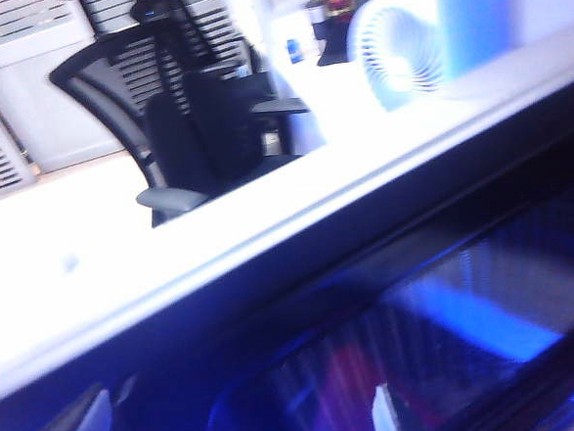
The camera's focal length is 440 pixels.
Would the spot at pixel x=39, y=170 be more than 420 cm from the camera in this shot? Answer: no
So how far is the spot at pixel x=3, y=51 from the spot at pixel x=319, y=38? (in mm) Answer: Straight line: 2177 mm.
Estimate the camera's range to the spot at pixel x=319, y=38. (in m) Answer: Around 1.23 m.
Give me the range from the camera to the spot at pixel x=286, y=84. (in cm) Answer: I'd estimate 134 cm.
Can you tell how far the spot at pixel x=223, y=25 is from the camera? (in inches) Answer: That's 75 in.
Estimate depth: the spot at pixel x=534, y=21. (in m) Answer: The spot at pixel x=534, y=21 sits about 0.35 m away.
